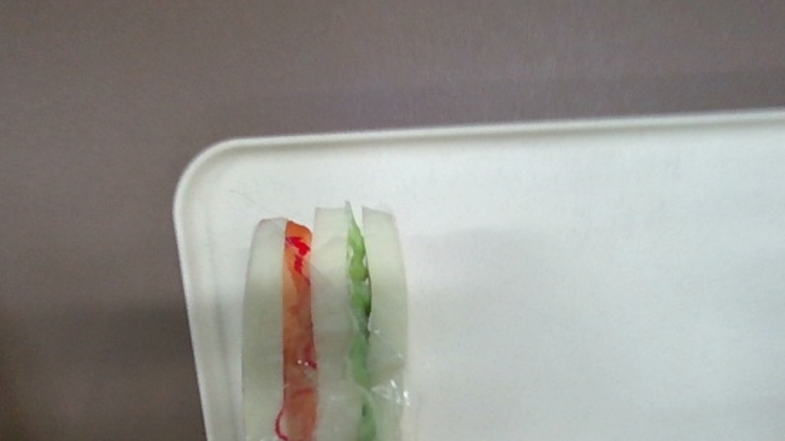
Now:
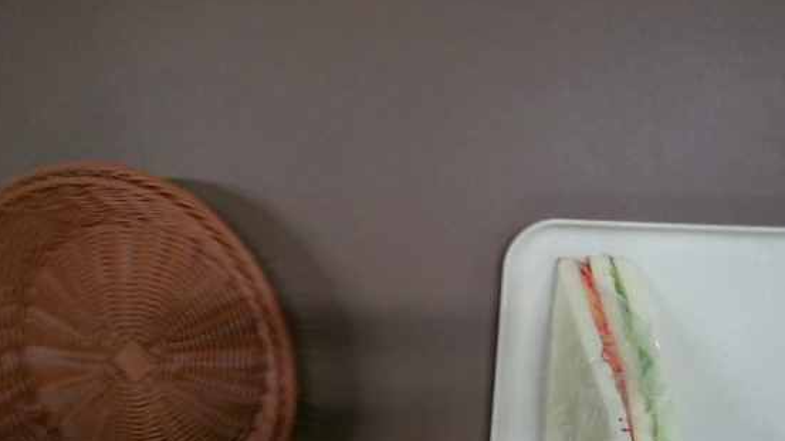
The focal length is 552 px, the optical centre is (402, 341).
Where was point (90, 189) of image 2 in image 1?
out of view
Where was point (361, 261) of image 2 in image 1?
out of view
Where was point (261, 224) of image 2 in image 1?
out of view
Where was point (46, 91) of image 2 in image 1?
out of view
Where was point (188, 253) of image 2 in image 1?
out of view
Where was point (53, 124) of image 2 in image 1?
out of view
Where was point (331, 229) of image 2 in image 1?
out of view
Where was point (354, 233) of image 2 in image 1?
out of view
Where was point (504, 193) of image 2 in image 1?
[165, 110]
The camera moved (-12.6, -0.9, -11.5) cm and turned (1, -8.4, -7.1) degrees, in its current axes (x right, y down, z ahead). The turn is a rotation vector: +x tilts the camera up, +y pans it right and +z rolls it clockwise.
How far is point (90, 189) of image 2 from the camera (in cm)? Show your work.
In image 1: out of view, so can't triangulate
Depth ≈ 38.2 cm
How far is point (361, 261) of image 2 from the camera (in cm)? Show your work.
In image 1: out of view, so can't triangulate
Depth ≈ 40.2 cm
